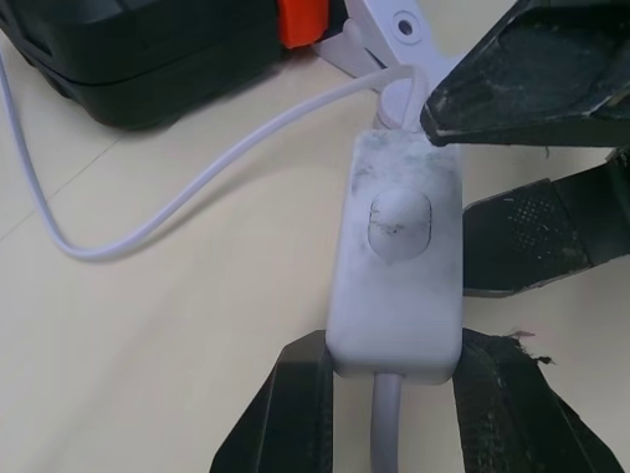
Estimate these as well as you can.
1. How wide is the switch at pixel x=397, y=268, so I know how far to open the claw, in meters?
approximately 0.024 m
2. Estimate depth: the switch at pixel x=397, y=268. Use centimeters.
approximately 9.3 cm
